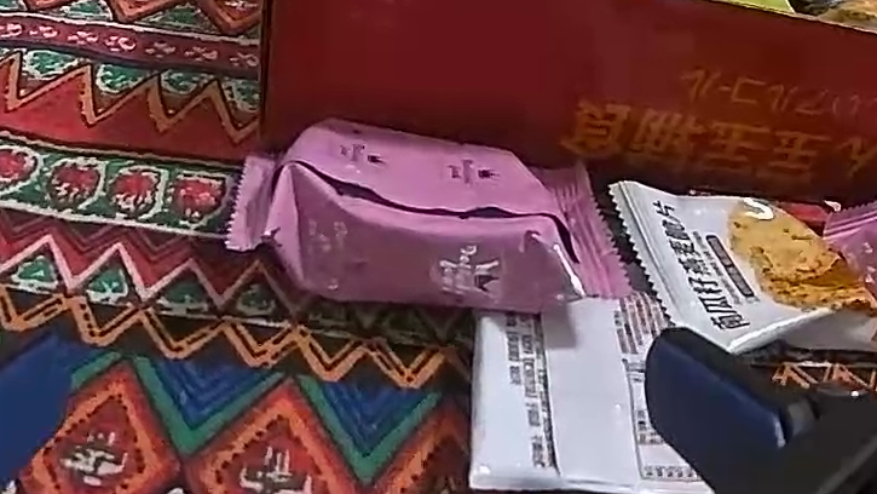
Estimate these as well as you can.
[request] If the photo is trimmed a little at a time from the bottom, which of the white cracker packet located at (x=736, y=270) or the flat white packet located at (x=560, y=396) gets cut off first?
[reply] The flat white packet.
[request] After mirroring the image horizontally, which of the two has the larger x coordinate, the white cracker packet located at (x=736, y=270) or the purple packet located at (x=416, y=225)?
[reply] The purple packet.
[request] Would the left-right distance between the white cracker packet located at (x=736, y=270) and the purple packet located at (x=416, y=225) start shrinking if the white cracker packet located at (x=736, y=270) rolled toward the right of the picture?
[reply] No.
